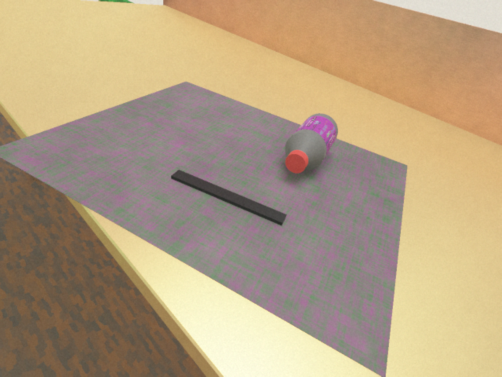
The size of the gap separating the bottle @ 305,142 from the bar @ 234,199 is 7.9 cm.
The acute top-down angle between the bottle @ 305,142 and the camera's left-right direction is 64°.
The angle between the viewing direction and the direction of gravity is 53°.
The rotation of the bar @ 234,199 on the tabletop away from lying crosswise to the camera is 23°.
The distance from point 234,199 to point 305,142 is 13.7 cm.
